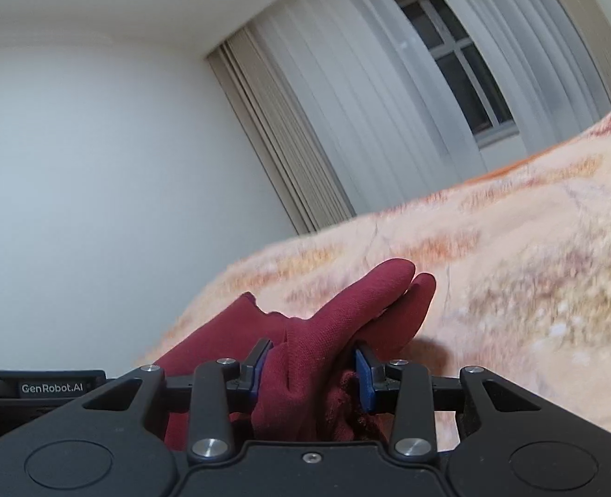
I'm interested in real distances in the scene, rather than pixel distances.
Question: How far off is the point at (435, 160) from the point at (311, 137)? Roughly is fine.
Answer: 100 centimeters

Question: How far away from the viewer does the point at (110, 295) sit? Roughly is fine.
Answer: 143 centimeters

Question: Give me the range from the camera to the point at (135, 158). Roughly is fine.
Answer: 181 centimeters

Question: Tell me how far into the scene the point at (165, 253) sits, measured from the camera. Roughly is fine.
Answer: 180 centimeters

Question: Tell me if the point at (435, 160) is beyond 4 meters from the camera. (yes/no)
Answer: no

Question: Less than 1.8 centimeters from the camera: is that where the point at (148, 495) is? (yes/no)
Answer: no

